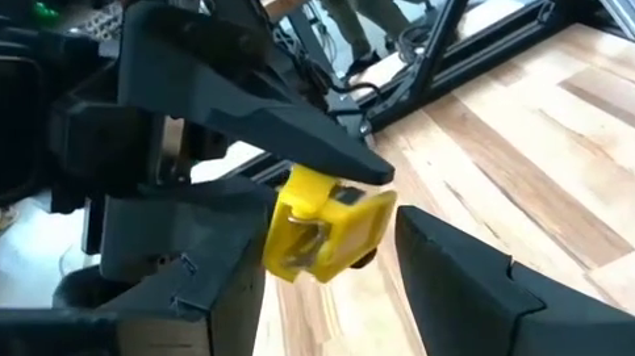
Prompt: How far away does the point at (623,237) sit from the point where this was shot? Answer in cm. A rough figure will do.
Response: 34 centimetres

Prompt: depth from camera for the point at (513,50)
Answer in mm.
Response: 576 millimetres

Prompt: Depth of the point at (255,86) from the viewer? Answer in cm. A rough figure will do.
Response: 14 centimetres

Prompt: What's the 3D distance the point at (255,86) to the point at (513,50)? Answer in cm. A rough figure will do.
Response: 54 centimetres

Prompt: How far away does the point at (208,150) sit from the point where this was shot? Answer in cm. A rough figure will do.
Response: 16 centimetres

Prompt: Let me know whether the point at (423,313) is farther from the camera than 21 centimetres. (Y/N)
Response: N

